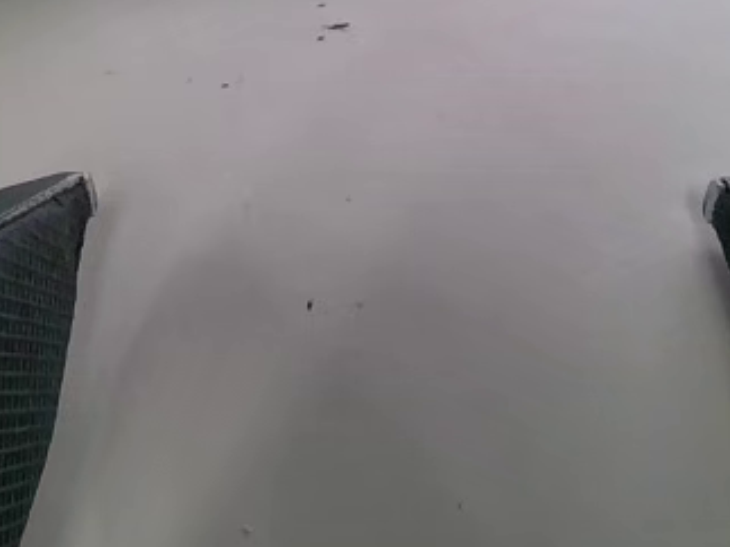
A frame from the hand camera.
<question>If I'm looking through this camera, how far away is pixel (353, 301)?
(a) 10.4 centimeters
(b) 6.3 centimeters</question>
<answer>a</answer>
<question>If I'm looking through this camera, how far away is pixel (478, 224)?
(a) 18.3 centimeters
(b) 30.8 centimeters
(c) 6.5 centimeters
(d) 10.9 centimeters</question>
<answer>d</answer>
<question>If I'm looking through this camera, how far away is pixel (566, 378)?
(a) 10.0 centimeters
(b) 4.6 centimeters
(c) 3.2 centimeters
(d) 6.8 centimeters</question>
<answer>a</answer>
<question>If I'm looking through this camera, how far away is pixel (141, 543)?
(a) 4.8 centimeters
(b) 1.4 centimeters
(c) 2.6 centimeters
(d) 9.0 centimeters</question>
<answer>d</answer>
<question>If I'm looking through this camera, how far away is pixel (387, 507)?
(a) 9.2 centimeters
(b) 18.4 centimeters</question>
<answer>a</answer>
